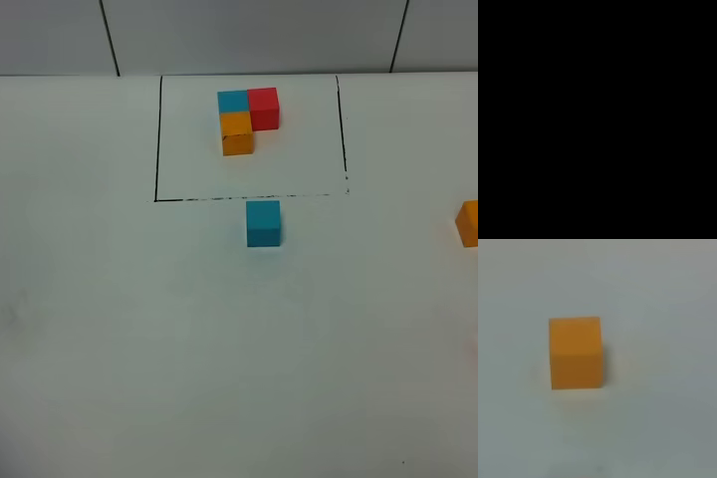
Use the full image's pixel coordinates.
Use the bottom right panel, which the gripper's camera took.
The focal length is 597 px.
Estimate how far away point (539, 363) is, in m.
0.476
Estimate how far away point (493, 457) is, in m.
0.420
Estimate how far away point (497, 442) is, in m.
0.428
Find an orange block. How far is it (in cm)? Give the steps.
Pixel: (575, 352)
Endpoints: (575, 318), (577, 389)
Apparent span = √((577 - 575)² + (389 - 318)²) = 71 px
True span ≈ 5.3 cm
Depth = focal length · true span / apparent span = 597 · 5.3 / 71 = 44.6 cm
